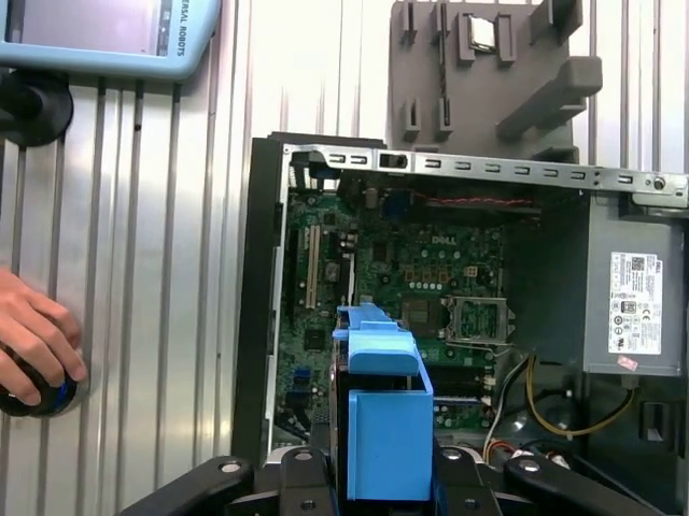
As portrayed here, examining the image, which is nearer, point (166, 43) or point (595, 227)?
point (595, 227)

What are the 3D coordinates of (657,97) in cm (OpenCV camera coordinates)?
(37.8, -19.9, 50.7)

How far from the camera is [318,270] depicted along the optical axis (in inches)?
17.61

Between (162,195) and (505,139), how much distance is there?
38.8 cm

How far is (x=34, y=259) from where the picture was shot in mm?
454

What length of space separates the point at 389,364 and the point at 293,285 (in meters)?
0.343

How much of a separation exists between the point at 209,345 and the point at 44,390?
15.5 cm

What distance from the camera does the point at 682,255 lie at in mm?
329

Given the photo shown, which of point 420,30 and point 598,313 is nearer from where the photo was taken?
point 598,313

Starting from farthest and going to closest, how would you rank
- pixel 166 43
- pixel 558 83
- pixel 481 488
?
1. pixel 166 43
2. pixel 558 83
3. pixel 481 488

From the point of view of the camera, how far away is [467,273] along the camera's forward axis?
17.82 inches

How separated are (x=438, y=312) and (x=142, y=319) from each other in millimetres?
319

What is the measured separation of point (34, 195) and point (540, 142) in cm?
56.3

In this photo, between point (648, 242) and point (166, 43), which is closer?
point (648, 242)

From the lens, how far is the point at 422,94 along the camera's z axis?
47.8 centimetres

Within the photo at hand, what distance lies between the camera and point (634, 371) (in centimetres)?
32.4

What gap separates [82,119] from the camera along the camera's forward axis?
46.3cm

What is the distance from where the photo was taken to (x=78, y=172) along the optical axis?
460 mm

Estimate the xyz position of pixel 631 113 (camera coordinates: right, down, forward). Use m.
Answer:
(0.345, -0.178, 0.503)

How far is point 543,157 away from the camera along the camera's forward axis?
0.466 metres

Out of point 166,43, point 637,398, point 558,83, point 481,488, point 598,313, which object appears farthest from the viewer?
point 166,43

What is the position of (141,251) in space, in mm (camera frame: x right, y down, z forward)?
(-217, -13, 461)

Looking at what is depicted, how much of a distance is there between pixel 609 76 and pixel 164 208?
53.9 cm
